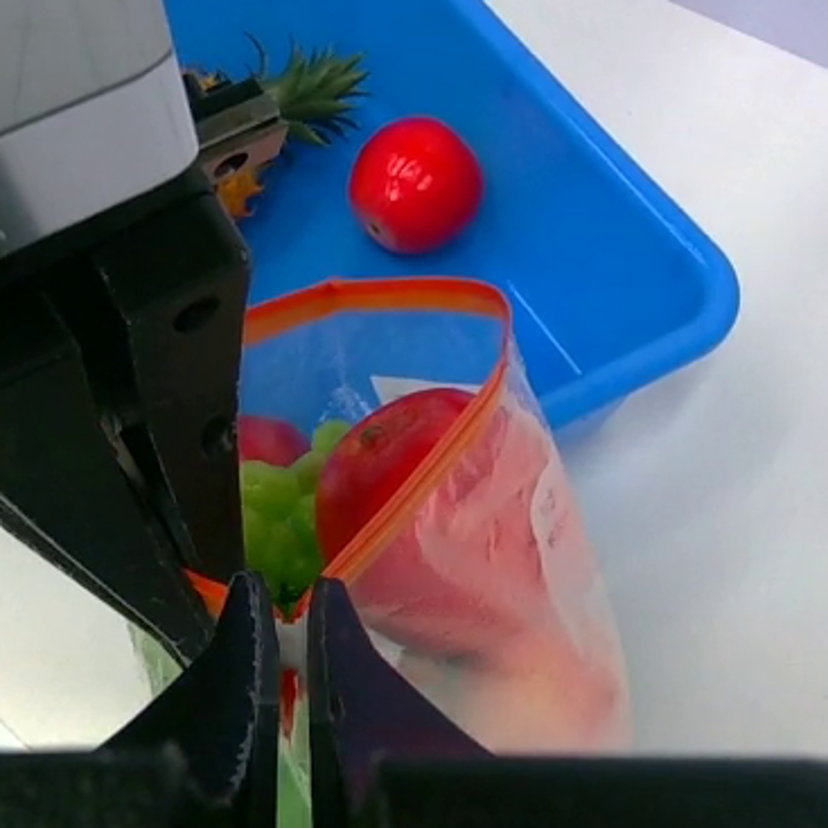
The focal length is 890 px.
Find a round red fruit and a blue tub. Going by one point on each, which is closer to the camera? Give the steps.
Round red fruit: at (416, 188), depth ≈ 52.5 cm
Blue tub: at (617, 283), depth ≈ 47.7 cm
Comparison: 47.7 < 52.5
Closer to the camera: blue tub
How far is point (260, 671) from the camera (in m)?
0.100
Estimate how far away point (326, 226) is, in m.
0.596
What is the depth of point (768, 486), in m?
0.499
